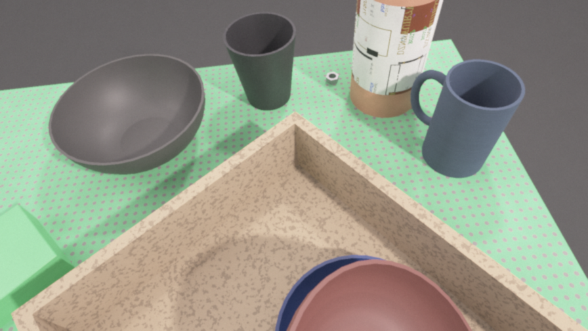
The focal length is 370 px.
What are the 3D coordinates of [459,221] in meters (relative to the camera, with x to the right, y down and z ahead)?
(0.173, 0.059, 0.392)

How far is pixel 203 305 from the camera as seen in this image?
1.164 ft

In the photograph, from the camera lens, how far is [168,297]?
0.36 metres

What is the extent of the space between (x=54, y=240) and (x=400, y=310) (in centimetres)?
36.7

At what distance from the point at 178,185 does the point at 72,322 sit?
0.17 m

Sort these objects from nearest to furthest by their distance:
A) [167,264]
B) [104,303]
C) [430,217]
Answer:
[430,217] < [104,303] < [167,264]

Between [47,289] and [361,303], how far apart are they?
0.816ft

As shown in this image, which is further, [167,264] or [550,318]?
[167,264]

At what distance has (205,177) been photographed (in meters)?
0.35

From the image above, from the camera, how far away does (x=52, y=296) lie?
0.968 feet

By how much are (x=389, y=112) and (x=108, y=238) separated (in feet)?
1.19

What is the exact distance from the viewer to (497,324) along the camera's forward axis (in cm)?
31.8

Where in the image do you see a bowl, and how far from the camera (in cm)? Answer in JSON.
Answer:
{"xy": [129, 114], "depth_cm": 50.4}

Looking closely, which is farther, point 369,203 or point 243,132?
point 243,132

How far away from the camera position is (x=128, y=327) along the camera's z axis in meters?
0.35

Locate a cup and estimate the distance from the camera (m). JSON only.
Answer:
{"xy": [266, 69], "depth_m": 0.435}

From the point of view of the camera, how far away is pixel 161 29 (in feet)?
6.01

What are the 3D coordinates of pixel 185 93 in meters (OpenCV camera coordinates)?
(-0.144, -0.095, 0.494)

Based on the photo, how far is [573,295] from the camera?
1.122ft

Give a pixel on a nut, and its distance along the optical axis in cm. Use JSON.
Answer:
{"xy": [331, 76], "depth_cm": 53.1}

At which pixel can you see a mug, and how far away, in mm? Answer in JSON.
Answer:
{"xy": [462, 121], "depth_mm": 357}
